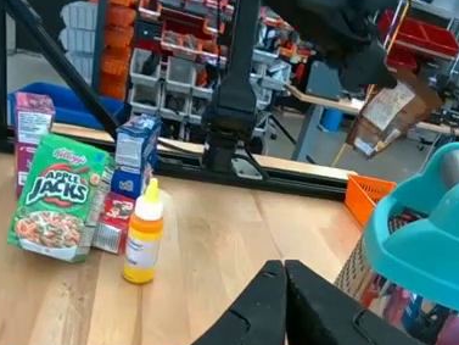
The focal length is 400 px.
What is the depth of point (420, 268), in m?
0.218
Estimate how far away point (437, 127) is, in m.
2.573
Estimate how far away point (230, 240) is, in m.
0.556
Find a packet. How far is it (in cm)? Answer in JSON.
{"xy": [66, 187], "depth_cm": 40.4}
